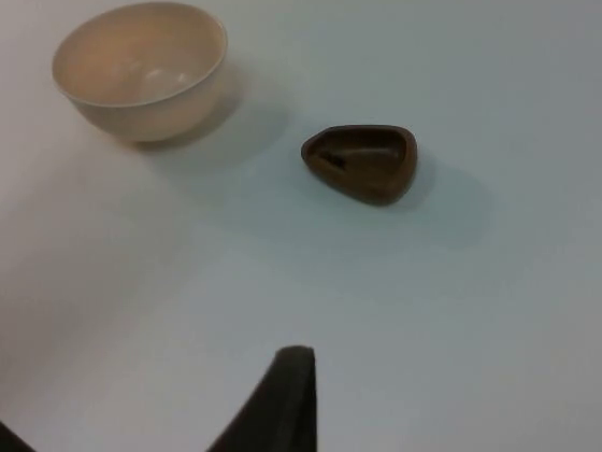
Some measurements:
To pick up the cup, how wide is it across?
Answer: around 8.8 cm
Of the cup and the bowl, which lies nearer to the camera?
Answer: the cup
